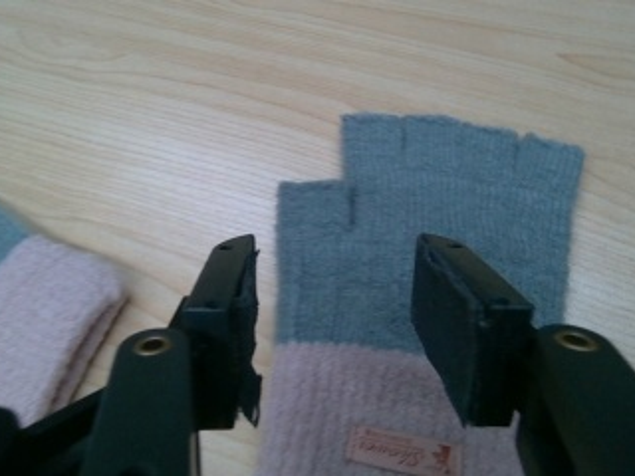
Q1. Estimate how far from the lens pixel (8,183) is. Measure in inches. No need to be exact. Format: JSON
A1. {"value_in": 8}

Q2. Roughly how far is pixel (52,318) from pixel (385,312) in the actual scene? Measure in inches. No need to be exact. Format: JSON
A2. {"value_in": 5}

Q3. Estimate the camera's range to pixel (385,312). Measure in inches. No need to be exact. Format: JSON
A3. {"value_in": 6}

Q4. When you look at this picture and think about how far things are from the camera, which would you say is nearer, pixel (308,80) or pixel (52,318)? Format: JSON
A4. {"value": "pixel (52,318)"}

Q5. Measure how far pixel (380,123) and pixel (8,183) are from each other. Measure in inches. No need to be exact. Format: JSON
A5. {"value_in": 7}

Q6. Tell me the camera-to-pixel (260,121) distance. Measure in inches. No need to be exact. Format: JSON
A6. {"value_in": 8}

